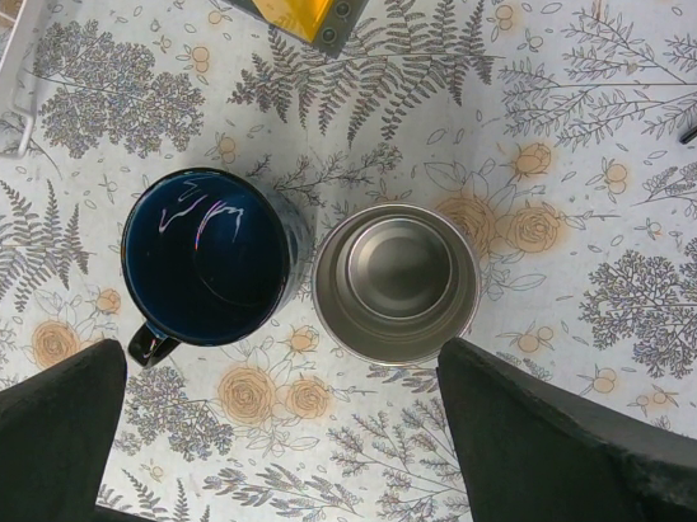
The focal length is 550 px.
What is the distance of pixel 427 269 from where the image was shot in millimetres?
339

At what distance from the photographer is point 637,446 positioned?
0.258 ft

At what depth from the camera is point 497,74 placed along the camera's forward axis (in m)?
0.328

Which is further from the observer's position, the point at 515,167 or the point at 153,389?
the point at 153,389

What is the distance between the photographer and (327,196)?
34.4 cm

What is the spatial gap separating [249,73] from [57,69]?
5.40 inches

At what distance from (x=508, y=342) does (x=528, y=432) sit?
0.821ft

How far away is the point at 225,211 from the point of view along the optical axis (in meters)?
0.342

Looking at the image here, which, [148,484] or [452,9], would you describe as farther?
[148,484]

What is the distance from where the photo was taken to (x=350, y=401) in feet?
1.158

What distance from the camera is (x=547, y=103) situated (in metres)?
0.326

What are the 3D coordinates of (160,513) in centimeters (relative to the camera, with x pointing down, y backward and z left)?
(18.3, -37.5, 13.5)

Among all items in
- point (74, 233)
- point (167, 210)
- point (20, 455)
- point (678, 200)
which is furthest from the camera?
point (74, 233)

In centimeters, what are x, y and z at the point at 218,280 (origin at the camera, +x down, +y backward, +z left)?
(1.2, -34.7, 8.4)

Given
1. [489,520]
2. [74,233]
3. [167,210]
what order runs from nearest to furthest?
1. [489,520]
2. [167,210]
3. [74,233]

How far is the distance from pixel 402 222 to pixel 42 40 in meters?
0.273

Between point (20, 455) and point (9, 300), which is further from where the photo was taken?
point (9, 300)

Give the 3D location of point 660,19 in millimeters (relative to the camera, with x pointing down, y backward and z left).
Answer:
(-128, -317, -165)

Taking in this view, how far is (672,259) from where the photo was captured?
1.068 feet

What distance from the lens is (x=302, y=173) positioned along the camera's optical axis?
0.345 meters

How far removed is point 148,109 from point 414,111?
0.171 m

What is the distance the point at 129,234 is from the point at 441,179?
182 millimetres

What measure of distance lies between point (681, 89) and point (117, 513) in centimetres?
45.1
